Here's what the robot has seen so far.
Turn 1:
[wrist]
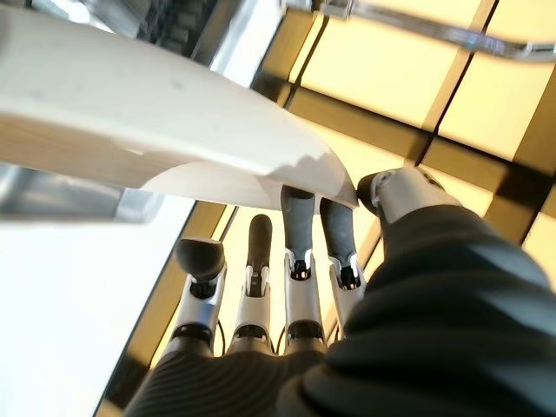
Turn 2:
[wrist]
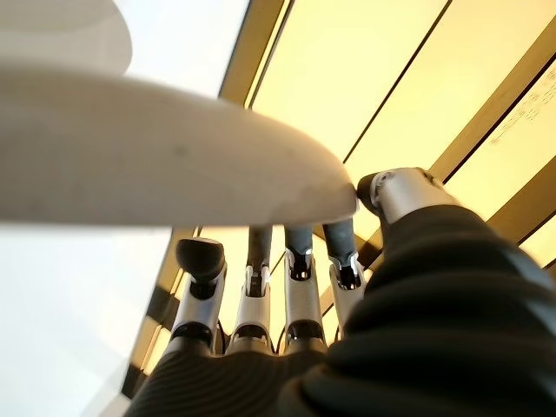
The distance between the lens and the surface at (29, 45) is 22.3 centimetres.
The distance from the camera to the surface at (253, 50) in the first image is 36.2 centimetres.
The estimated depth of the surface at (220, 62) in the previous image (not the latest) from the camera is 32.0 centimetres.
